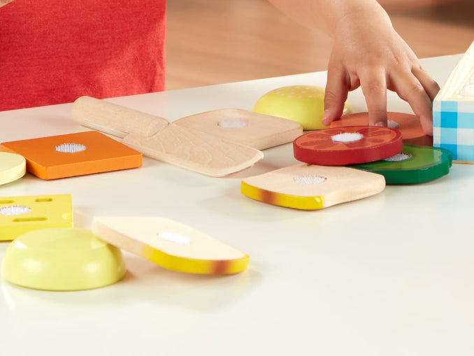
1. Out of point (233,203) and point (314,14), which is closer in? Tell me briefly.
I'd say point (233,203).
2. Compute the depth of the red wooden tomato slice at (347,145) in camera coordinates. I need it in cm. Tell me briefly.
87.5 centimeters, roughly.
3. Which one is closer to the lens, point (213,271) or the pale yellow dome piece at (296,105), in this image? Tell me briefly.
That would be point (213,271).
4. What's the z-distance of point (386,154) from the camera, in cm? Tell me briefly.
Depth: 87.0 centimeters.
